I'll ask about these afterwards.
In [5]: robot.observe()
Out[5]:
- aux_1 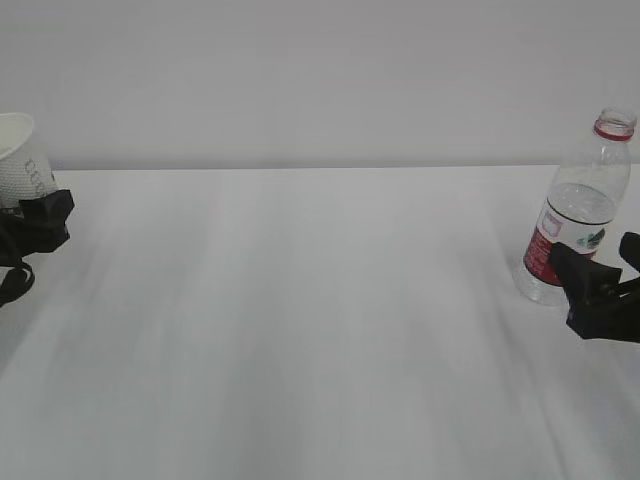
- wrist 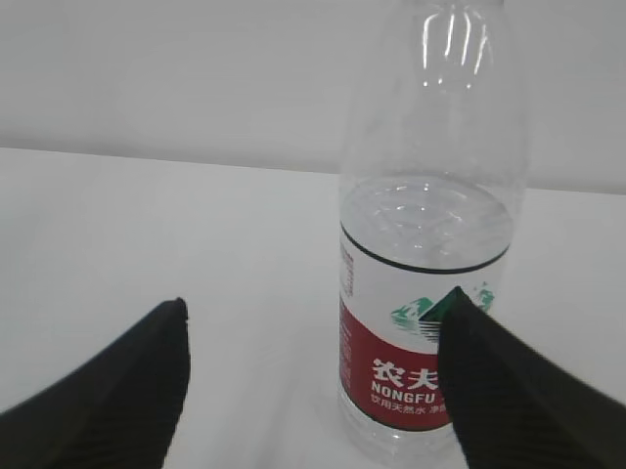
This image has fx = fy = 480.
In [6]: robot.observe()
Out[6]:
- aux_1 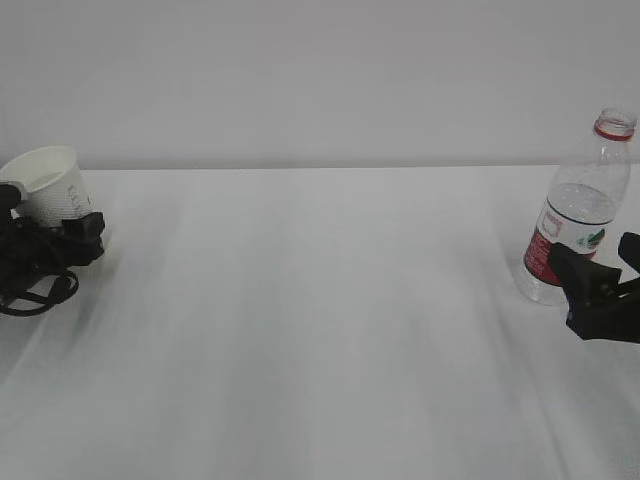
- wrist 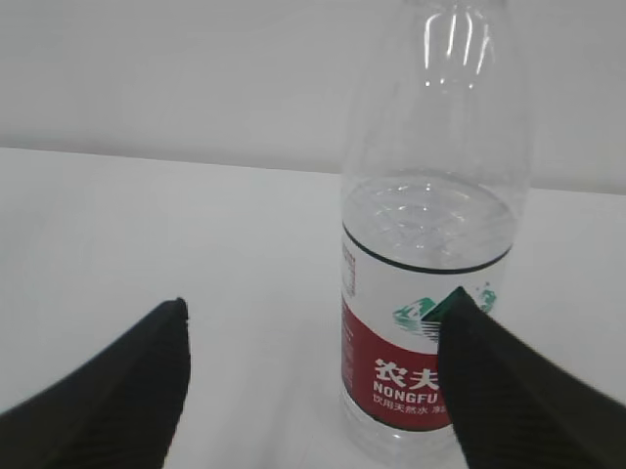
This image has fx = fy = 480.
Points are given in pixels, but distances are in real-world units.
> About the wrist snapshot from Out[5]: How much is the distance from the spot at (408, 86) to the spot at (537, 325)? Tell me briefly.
Close to 0.218 m.
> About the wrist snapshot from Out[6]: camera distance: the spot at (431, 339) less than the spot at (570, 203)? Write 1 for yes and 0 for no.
1
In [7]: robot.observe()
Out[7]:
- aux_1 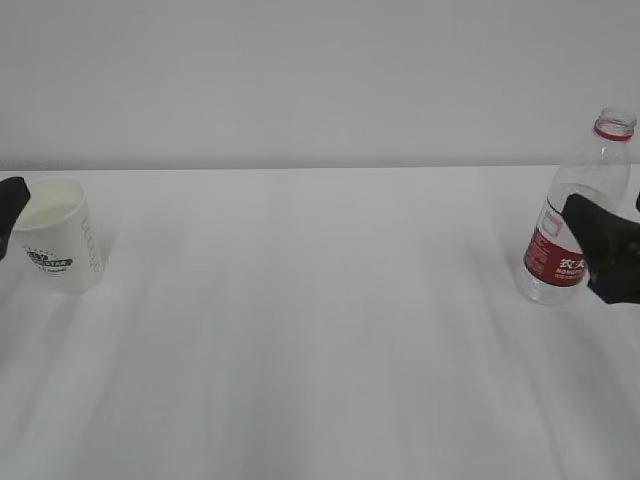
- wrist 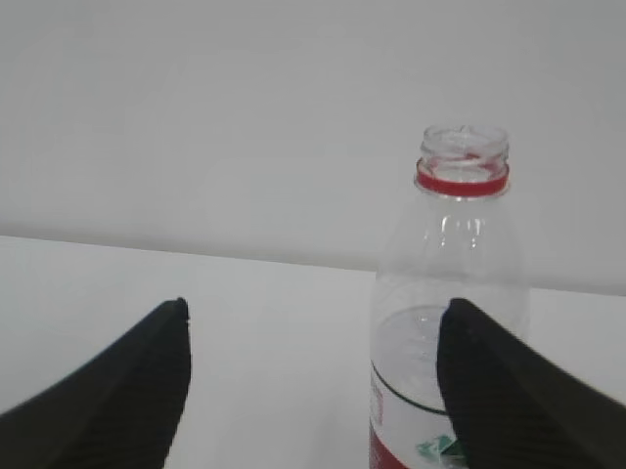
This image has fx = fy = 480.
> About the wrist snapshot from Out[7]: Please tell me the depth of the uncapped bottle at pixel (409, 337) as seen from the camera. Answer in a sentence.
I'd estimate 0.186 m.
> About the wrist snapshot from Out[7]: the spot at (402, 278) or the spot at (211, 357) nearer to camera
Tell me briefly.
the spot at (402, 278)
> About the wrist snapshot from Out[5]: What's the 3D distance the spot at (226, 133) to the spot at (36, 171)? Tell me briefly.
Looks like 0.190 m.
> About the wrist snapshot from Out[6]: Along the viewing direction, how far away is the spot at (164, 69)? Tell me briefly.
Approximately 0.442 m.
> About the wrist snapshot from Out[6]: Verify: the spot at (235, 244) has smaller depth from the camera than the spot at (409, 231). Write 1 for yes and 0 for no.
0
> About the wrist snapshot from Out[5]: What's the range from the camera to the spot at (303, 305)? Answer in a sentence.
I'd say 0.316 m.
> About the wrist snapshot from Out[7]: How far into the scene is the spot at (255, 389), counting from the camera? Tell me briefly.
0.359 m, roughly.
